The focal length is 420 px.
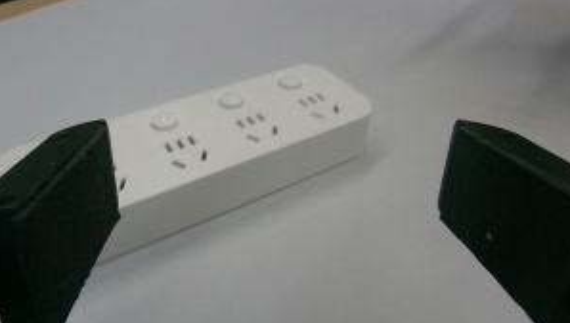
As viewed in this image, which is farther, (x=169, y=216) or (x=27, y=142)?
(x=27, y=142)

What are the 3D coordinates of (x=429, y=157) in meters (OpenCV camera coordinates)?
(0.090, -0.002, 0.270)

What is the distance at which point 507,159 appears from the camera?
0.09 m

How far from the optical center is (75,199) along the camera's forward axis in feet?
0.27

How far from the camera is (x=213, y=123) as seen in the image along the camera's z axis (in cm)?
23.2

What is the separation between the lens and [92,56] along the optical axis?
0.34 metres

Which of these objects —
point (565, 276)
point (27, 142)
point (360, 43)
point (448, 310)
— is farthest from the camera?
point (360, 43)

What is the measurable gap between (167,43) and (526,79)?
11.92 inches

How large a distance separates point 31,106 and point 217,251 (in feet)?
0.62

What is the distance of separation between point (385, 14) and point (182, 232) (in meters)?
0.34

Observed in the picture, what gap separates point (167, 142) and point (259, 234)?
0.226 ft

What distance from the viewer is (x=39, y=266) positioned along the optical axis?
0.227ft

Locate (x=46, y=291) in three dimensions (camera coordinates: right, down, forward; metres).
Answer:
(-0.043, 0.023, 0.071)

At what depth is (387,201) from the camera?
240mm

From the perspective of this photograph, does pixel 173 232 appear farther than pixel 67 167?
Yes

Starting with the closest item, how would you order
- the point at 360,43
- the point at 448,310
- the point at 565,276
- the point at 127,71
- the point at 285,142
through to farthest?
the point at 565,276 < the point at 448,310 < the point at 285,142 < the point at 127,71 < the point at 360,43

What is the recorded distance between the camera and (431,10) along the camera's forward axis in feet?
1.49

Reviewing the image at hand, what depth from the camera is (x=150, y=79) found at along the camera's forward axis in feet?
1.05

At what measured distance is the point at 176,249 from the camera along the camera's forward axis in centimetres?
20.5

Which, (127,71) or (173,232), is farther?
(127,71)

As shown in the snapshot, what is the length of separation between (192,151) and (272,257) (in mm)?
67

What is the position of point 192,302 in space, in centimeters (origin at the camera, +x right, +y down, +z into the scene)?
(-4.2, 6.4, 18.4)

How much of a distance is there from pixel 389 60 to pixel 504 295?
0.22m
